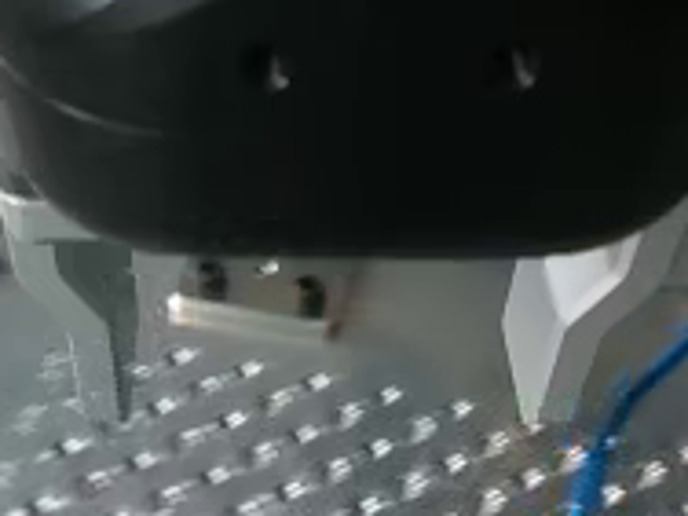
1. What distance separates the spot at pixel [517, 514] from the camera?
0.284 metres
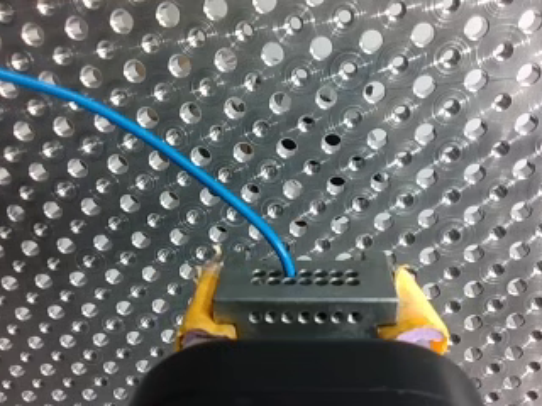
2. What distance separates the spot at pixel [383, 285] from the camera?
0.116 metres
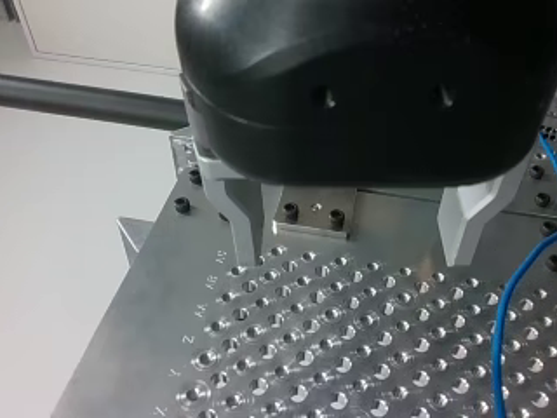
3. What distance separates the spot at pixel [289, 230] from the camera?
0.342 metres
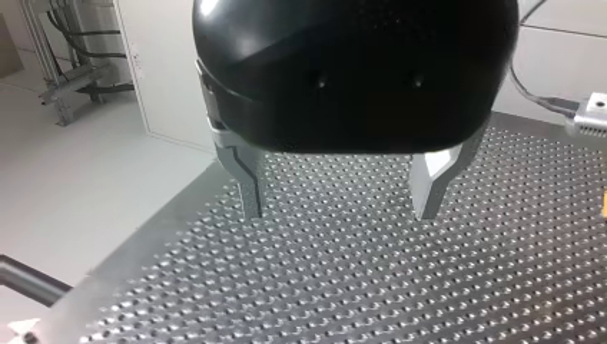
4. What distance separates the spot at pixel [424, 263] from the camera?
0.492 metres
